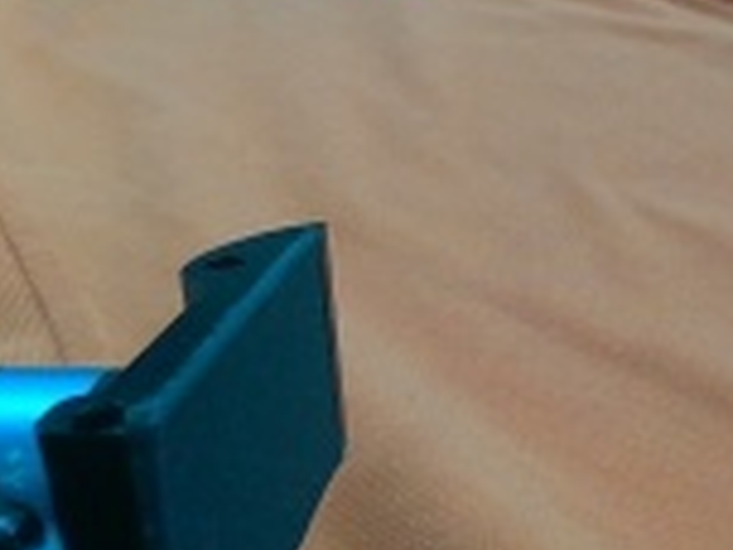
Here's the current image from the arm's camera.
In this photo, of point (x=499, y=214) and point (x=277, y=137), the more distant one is point (x=277, y=137).
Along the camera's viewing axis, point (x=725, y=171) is 20.5 cm out.
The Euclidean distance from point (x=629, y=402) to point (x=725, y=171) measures 6.7 cm.
